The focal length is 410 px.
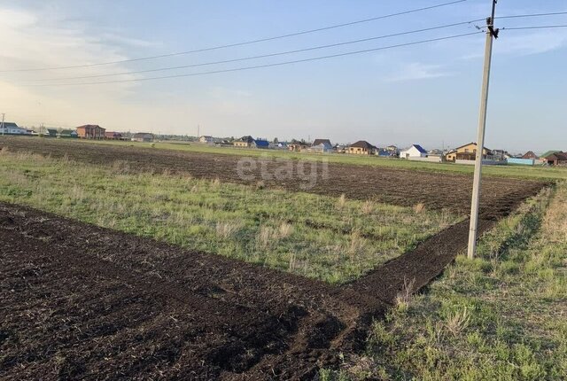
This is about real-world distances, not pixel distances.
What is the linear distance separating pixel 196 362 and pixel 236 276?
298cm

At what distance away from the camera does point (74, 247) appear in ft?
27.0

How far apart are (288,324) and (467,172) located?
195ft

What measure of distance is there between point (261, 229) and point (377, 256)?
11.6 ft

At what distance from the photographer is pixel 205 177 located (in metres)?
28.9

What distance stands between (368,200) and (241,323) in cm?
1569

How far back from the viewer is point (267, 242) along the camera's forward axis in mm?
9828

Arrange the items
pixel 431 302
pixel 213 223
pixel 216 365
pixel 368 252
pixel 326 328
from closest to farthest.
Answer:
1. pixel 216 365
2. pixel 326 328
3. pixel 431 302
4. pixel 368 252
5. pixel 213 223

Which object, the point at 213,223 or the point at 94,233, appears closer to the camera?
the point at 94,233

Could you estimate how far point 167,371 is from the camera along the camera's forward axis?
13.2 ft

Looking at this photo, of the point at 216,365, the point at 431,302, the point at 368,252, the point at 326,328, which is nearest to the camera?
the point at 216,365

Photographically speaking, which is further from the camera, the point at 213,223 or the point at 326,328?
the point at 213,223

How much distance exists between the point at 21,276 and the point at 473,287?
7.67 meters

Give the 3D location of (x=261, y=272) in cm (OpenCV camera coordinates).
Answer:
(-40, 151, 746)

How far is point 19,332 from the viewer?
459 cm

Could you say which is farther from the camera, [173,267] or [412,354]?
[173,267]

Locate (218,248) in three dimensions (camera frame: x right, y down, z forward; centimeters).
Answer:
(-145, 130, 906)

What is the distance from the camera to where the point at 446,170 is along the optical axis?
200 ft

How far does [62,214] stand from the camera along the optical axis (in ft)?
38.2

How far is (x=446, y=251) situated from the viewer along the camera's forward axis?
10.2 meters

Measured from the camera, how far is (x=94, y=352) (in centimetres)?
428

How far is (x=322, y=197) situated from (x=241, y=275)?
45.8ft

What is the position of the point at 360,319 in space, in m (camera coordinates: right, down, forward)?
(1.06, 1.77, 5.59)
